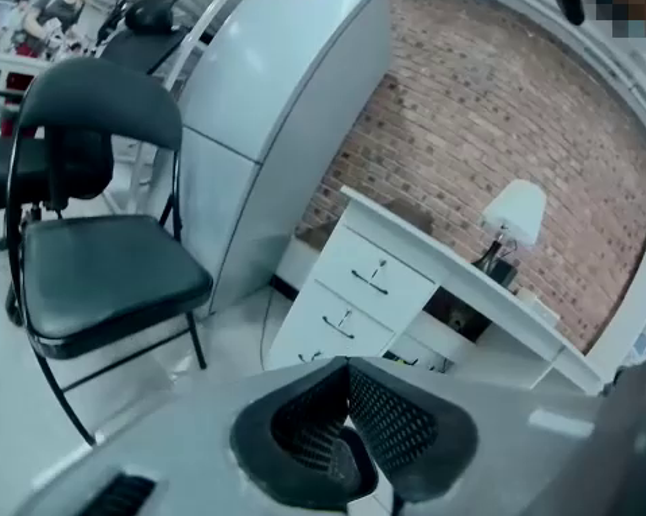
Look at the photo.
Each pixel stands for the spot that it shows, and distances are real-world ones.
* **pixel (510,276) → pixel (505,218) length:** 39.6 cm
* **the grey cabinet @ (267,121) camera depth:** 50.0 cm
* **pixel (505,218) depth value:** 48.0 cm
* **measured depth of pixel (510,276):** 68.4 cm
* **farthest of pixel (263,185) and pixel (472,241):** pixel (472,241)
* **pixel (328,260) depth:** 56.3 cm
